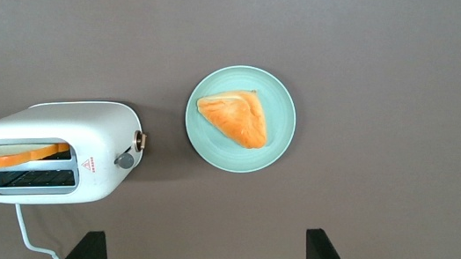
how much left or right till im lined up with the bread slice @ (236, 112)
Use m. Format: JSON Positive means left.
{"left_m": -0.017}
What distance along the pointing axis separates the jaws from the bread slice @ (236, 112) in m? Format: JSON
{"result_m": 0.436}
